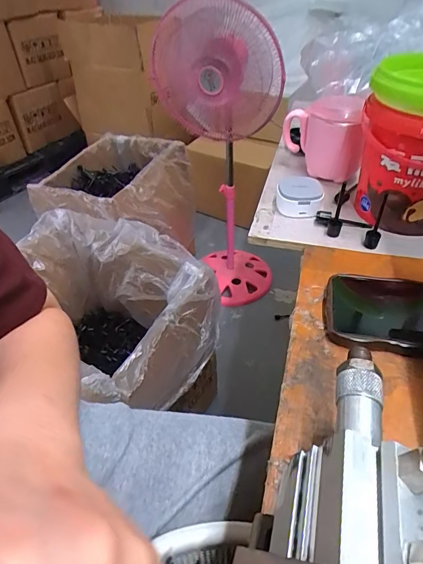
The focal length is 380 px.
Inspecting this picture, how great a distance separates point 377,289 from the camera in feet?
1.551

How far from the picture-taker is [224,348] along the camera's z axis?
4.024ft

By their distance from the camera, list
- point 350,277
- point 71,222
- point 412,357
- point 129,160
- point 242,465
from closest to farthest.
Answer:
point 412,357 → point 350,277 → point 242,465 → point 71,222 → point 129,160

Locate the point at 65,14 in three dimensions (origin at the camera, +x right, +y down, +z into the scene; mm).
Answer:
(-700, -1279, 1852)

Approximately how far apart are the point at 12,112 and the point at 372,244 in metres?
2.299

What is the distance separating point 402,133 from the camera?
14.12 inches

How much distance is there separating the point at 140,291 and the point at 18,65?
6.161 feet

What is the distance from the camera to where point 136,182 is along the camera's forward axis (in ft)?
3.761

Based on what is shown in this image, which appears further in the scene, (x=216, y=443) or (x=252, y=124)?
(x=252, y=124)

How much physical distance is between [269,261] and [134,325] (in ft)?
2.486

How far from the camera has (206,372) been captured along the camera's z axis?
0.955 m

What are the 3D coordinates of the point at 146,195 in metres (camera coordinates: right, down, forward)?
(-0.194, -0.258, 1.153)

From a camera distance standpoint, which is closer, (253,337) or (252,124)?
(252,124)

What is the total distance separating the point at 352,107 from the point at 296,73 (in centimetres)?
90.1

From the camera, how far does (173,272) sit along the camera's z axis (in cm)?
80.8

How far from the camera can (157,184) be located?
3.898 ft

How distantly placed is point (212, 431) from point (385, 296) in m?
0.268

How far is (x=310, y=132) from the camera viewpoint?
0.518 metres

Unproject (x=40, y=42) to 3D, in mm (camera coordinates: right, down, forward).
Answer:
(-895, -1251, 2023)

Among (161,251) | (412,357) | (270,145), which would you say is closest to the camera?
(412,357)

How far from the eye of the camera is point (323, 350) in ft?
1.007

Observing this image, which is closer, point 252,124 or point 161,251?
point 161,251

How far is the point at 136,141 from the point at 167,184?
0.254 meters
